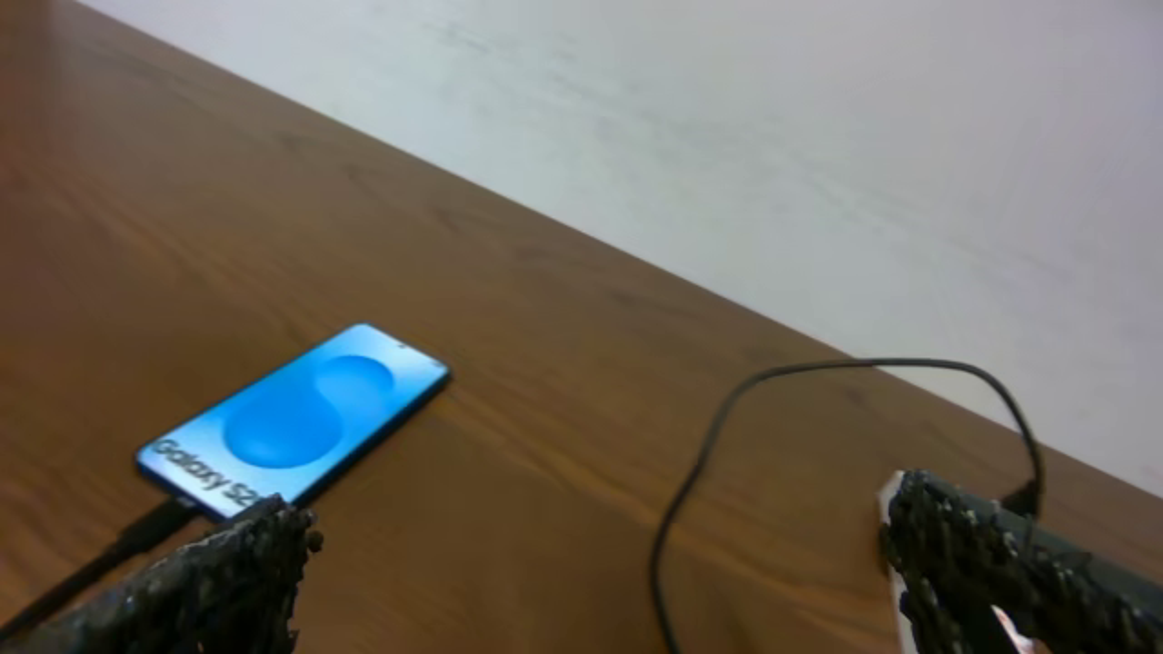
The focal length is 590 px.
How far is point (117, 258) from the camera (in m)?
0.388
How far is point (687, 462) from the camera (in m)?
0.386
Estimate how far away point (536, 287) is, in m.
0.524
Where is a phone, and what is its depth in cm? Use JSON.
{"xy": [273, 444], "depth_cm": 29.1}
